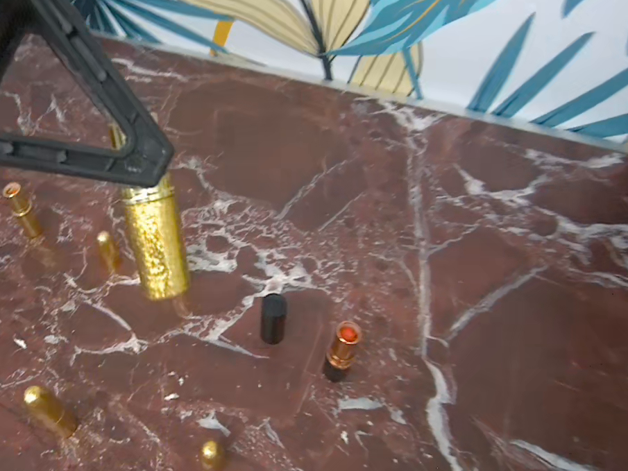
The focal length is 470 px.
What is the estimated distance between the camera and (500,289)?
455 mm

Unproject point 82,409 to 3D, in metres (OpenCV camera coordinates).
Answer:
(-0.184, 0.130, 0.338)

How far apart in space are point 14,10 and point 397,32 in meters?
0.510

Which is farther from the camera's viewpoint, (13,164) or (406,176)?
(406,176)

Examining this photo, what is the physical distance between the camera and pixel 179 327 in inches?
15.40

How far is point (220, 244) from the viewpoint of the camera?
0.446 m

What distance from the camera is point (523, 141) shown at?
568 millimetres

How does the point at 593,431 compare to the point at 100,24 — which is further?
the point at 100,24

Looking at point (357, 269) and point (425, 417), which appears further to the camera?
point (357, 269)

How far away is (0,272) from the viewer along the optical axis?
15.49 inches

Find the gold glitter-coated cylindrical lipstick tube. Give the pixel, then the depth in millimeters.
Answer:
[161, 239], 156 millimeters

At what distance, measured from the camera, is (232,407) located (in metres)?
0.360

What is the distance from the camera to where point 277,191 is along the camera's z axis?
49.3cm

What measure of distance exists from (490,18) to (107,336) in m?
0.485

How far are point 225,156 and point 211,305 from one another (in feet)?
0.576

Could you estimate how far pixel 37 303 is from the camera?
38.3cm

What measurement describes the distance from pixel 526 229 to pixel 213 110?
344mm

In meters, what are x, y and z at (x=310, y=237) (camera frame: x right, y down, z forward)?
(-0.008, 0.002, 0.464)

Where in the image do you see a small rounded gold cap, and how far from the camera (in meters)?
[212,458], 0.306 meters
